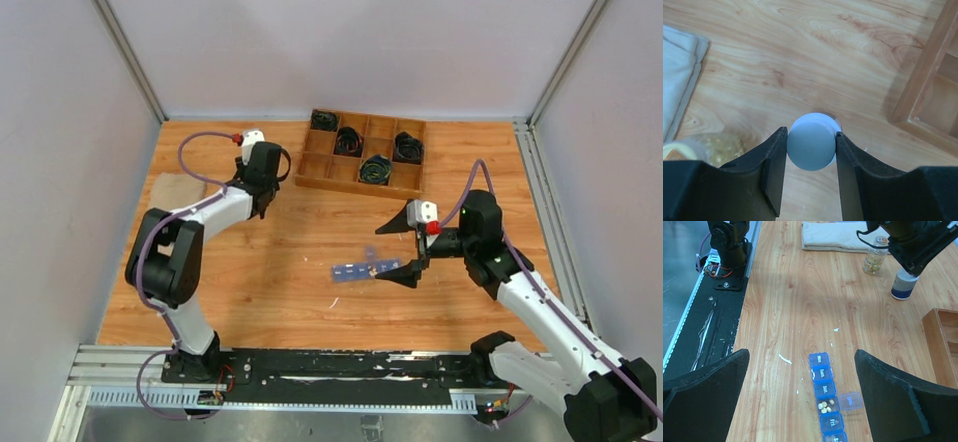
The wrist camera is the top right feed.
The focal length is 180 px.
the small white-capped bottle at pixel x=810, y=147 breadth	4 centimeters.
